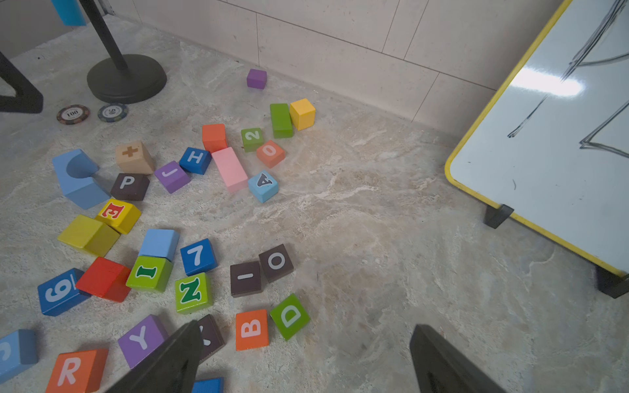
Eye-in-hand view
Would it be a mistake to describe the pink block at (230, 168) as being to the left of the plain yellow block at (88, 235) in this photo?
yes
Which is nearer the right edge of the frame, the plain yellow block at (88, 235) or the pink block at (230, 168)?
the pink block
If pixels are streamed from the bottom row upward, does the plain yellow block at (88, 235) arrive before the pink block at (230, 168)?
yes
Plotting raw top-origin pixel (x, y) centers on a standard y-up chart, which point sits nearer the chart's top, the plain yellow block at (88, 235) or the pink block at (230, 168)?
the plain yellow block
